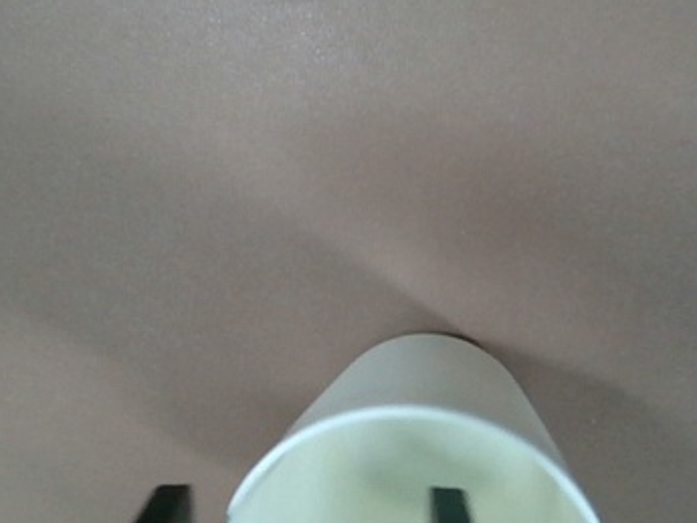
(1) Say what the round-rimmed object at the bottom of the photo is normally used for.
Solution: Holding drinks
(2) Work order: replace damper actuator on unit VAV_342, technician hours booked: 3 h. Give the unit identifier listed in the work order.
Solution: The unit in the work order is VAV_342.
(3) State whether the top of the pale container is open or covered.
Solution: Open
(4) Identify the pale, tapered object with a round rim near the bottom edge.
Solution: It is a white cup.
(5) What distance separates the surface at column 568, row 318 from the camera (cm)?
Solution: 21.6
